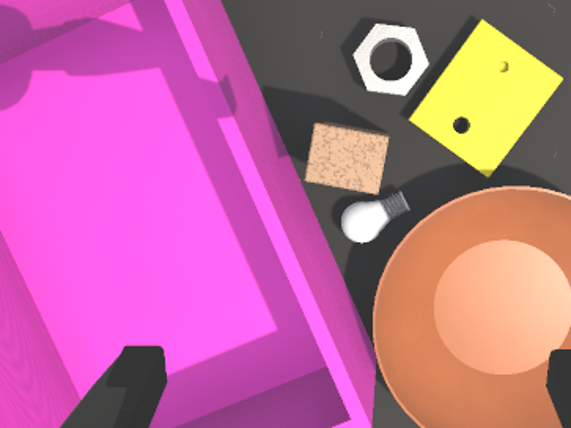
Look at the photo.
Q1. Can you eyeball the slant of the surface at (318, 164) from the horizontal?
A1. ~0°.

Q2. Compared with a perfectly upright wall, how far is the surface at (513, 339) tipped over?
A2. ~90°.

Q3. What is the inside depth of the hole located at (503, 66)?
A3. ~0.5 centimeters.

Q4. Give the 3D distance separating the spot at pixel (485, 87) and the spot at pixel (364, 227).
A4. ~10.9 centimeters.

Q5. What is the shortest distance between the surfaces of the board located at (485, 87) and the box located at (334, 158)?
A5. ~1.4 centimeters.

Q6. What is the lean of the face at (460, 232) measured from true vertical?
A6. ~49°.

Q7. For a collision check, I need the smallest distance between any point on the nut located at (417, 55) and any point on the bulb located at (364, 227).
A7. ~5.7 centimeters.

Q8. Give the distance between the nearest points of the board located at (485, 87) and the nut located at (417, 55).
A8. ~0.9 centimeters.

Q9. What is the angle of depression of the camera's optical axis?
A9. ~79°.

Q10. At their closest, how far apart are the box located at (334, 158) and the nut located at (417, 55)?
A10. ~2.3 centimeters.

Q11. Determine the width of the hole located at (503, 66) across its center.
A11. ~0.7 centimeters.

